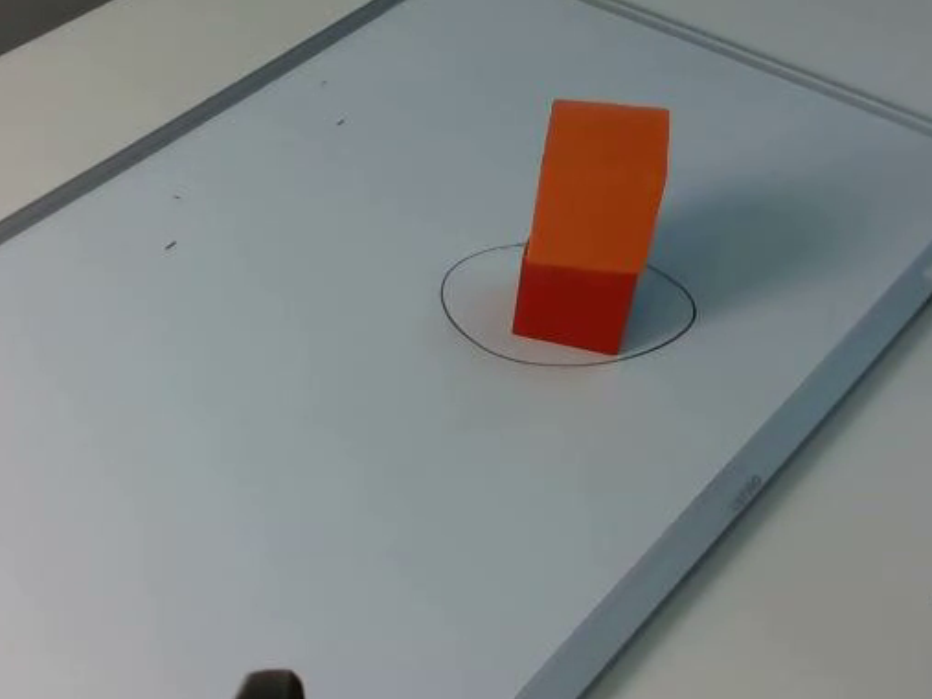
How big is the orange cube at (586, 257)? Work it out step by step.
Physical span ≈ 10.9 cm
Edge pixels: (570, 344), (616, 105)
Apparent span = √((616 - 570)² + (344 - 105)²) = 243 px
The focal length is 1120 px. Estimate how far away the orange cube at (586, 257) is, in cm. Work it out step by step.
Depth = focal length × physical span / apparent span = 1120 × 10.9 / 243 = 50.2 cm
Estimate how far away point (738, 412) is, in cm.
50.3
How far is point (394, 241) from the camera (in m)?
0.590
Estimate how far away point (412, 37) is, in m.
0.729
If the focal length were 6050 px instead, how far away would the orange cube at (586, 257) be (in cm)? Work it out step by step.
Depth = focal length × physical span / apparent span = 6050 × 10.9 / 243 = 271.4 cm
